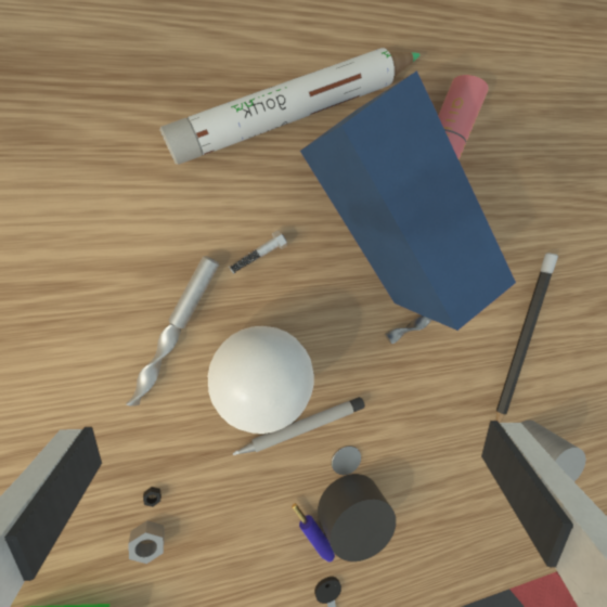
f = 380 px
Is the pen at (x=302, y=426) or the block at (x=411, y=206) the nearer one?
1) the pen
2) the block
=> 2
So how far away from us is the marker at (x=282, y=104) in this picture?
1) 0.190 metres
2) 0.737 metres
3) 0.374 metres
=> 1
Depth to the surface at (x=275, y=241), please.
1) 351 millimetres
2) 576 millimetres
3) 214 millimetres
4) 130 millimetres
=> 3
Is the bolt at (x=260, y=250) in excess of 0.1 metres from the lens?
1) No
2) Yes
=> 2
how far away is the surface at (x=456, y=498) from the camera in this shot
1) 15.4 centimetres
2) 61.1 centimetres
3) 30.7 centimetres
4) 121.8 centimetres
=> 3
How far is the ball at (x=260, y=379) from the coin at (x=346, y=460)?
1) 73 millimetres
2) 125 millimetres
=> 2
